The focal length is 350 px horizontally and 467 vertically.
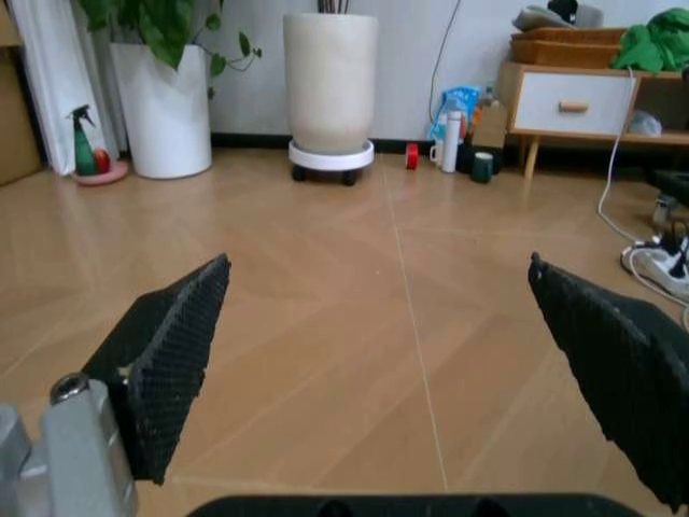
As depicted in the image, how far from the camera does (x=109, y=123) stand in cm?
163.8

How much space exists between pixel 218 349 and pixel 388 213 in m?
0.760

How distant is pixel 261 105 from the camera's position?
6.235 feet

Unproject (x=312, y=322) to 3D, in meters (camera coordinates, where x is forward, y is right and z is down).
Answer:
(0.801, -0.066, 0.105)

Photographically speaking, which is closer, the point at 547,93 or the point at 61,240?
the point at 61,240

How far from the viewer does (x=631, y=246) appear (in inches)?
44.57

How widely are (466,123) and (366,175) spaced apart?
52.2cm

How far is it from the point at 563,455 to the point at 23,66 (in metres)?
2.099

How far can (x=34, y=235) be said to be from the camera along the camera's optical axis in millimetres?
1091

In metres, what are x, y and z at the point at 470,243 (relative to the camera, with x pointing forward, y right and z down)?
(1.119, 0.417, -0.043)

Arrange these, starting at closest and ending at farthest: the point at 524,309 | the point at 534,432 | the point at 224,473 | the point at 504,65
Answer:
1. the point at 224,473
2. the point at 534,432
3. the point at 524,309
4. the point at 504,65

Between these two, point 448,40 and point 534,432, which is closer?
point 534,432

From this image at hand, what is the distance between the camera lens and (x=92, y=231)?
1.129 meters

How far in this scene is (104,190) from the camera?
4.637 ft

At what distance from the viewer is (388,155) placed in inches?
74.78

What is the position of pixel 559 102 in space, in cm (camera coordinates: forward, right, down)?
(150.7, 95.3, -52.0)

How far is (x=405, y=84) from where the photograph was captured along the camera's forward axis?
182.0cm

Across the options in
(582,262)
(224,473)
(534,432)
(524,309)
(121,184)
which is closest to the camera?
(224,473)

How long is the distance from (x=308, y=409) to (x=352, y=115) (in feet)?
3.354

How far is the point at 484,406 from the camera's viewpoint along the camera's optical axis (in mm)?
633

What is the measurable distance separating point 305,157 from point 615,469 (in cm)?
122.7

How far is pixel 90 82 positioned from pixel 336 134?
1.121 metres
